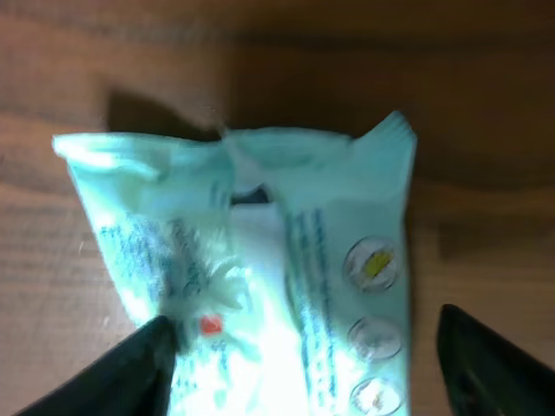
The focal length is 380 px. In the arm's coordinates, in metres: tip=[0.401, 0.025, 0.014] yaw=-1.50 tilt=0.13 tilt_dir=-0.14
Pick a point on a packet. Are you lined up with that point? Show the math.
Packet: at (248, 223)
Where the gripper would land: (295, 293)
Error right in the picture ≈ -0.012 m
Error up in the picture ≈ 0.032 m
Picture right, in the arm's axes = (cos(yaw), sin(yaw)) = (cos(-1.50), sin(-1.50)) = (0.071, -0.997)
Picture up, in the arm's axes = (-sin(yaw), cos(yaw)) = (0.997, 0.071)
Move = error right × picture right + error up × picture up = -0.012 × (0.071, -0.997) + 0.032 × (0.997, 0.071) = (0.031, 0.014) m
Target = tip + move = (0.401, 0.025) + (0.031, 0.014) = (0.432, 0.039) m
Length of the move = √(0.031² + 0.014²) = 0.034 m
Lined up (within 0.02 m)? 0.034 ≥ 0.02, so no
